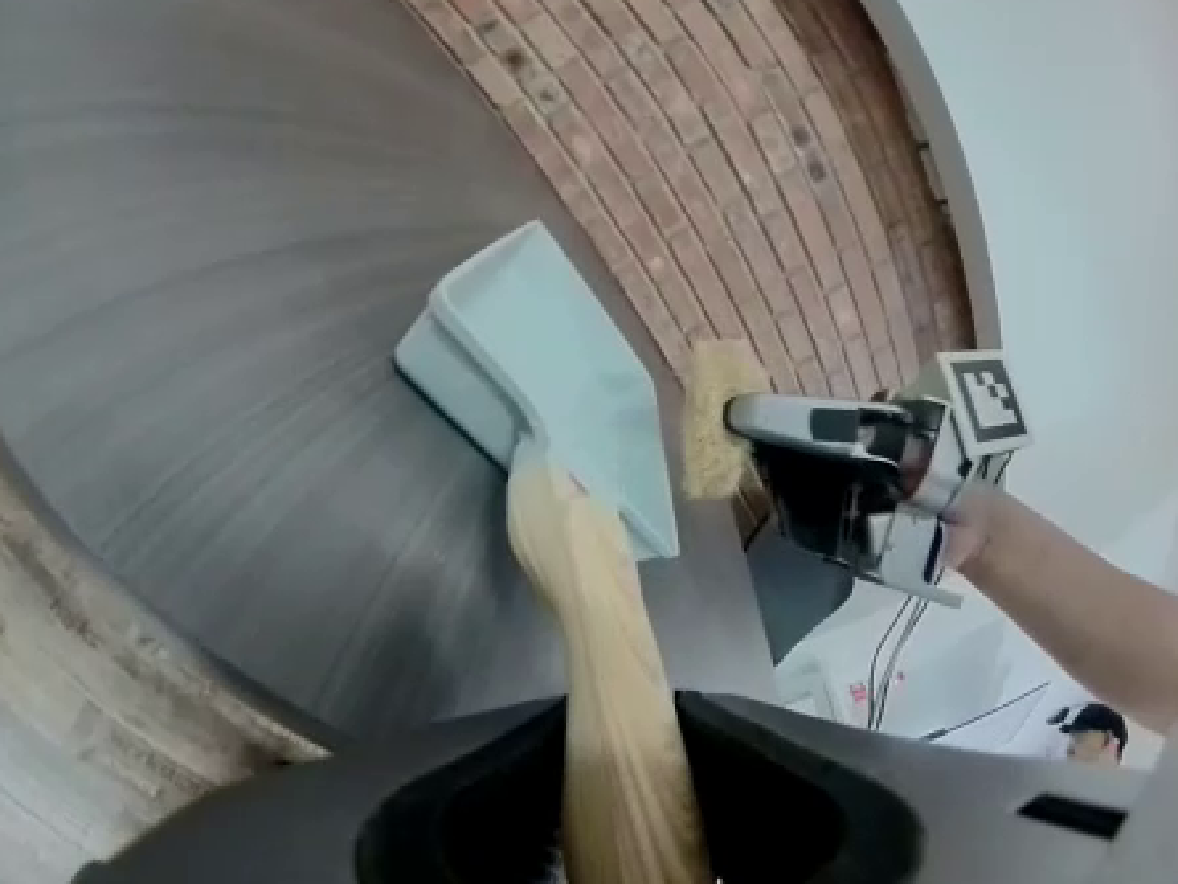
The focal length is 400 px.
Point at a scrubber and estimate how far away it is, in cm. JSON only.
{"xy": [713, 416], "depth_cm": 23.5}
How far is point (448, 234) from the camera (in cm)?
20.2
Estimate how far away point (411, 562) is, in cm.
10.5
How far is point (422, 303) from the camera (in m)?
0.16
